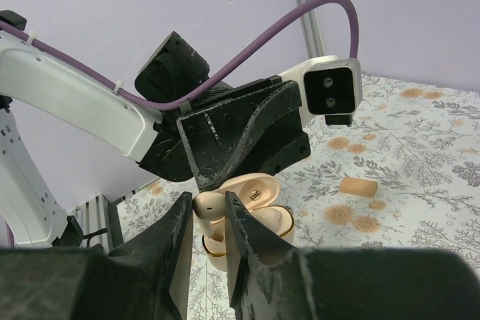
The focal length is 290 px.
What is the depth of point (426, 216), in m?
0.376
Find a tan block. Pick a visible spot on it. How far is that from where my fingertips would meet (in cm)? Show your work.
Where the fingertips would meet: pixel (208, 198), depth ≈ 14.9 cm
Tan block: pixel (358, 187), depth ≈ 44.8 cm
Forward = object depth - fingertip depth = 44.8 - 14.9 = 29.9 cm
Right of the fingertips ≈ 23.2 cm
Down from the fingertips ≈ 1.9 cm
Total distance = √(forward² + right² + down²) = √(29.9² + 23.2² + 1.9²) = 37.9 cm
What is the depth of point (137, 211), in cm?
65.1
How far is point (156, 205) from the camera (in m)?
0.642
